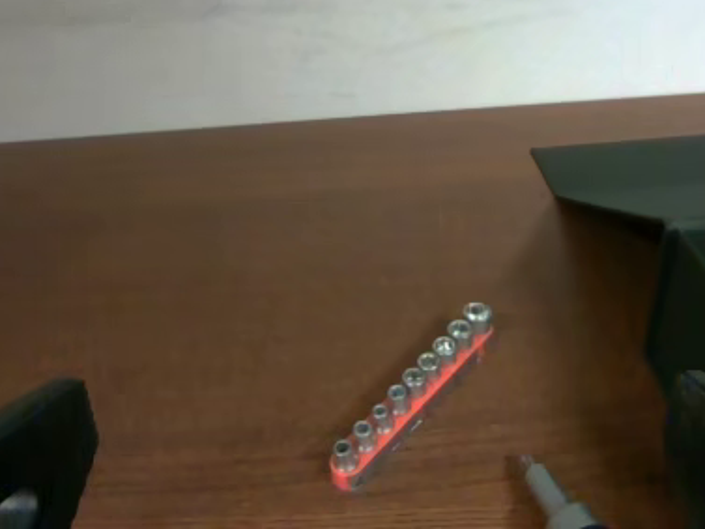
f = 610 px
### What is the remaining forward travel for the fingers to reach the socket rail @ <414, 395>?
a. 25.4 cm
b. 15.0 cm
b

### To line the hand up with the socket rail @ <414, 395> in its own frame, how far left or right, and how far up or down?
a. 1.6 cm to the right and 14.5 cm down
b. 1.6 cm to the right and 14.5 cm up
a

